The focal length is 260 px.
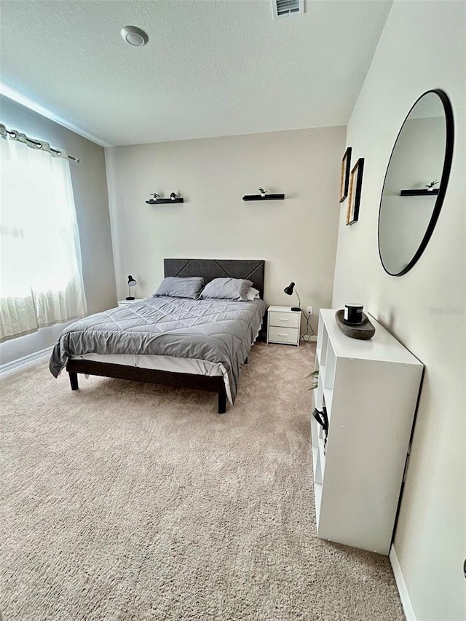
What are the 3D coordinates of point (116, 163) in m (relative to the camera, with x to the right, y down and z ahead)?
(-1.76, -2.21, 3.93)

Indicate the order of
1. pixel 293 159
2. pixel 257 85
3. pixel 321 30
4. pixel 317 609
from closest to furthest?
pixel 317 609 < pixel 321 30 < pixel 257 85 < pixel 293 159

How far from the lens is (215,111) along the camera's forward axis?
2.85 m

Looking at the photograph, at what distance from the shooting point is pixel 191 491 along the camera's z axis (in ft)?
4.63

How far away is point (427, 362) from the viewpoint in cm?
93

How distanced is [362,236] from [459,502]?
175 centimetres

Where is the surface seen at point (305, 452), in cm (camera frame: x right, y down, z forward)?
(46, 91, 168)

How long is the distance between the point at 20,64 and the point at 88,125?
1109mm

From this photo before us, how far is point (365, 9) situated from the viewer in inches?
64.7

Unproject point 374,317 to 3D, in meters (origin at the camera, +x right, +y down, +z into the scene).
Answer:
(0.85, 0.04, 1.58)

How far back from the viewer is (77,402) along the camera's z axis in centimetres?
219

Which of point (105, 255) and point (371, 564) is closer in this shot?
point (371, 564)

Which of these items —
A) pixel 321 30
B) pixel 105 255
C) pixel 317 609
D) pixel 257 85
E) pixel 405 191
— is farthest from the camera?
pixel 105 255

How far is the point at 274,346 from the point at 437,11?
2.94 m

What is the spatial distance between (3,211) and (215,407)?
2.78m

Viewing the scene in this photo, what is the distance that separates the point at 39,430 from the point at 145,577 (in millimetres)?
1341

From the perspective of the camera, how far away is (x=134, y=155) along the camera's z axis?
3.85 metres

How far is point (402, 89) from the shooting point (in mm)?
1365

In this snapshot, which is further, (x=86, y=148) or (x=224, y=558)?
(x=86, y=148)

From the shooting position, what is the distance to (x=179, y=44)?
6.28 ft

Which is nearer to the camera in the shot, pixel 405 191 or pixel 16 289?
pixel 405 191

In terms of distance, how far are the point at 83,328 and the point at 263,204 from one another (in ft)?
8.74

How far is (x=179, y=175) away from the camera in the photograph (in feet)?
12.3
